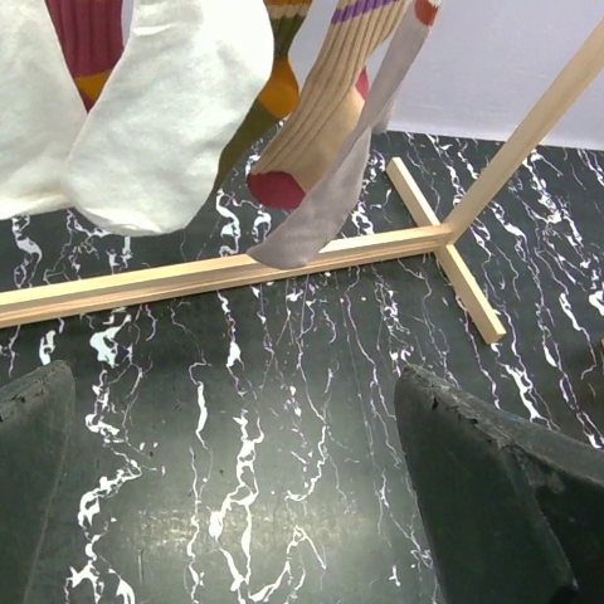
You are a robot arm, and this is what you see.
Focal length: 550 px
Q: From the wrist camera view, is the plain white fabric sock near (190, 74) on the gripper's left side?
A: yes
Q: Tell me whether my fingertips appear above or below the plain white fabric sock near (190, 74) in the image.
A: below
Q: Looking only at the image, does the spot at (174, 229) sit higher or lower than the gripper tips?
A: higher
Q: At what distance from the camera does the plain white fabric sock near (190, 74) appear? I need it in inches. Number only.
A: 11
